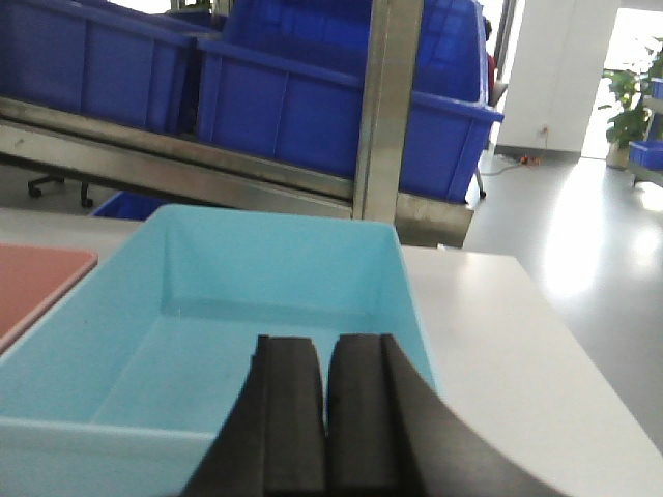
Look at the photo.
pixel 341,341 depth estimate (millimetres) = 111
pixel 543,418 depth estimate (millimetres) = 424
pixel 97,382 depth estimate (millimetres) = 386
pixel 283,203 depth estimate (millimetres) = 775
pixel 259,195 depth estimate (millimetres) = 774
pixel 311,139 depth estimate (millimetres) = 783
